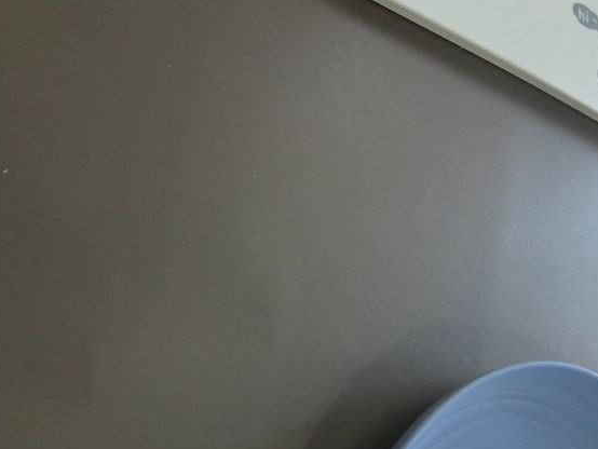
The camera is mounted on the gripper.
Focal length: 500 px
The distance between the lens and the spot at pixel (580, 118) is 32.4cm.
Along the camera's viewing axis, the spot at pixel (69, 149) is 19.9cm out.
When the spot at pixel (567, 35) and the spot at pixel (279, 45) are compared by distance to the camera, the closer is the spot at pixel (279, 45).
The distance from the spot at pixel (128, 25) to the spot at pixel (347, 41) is 10.7cm.
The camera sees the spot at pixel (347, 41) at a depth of 25.9cm.
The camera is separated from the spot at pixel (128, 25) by 21.6cm.
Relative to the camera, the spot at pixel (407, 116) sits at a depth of 26.8cm.
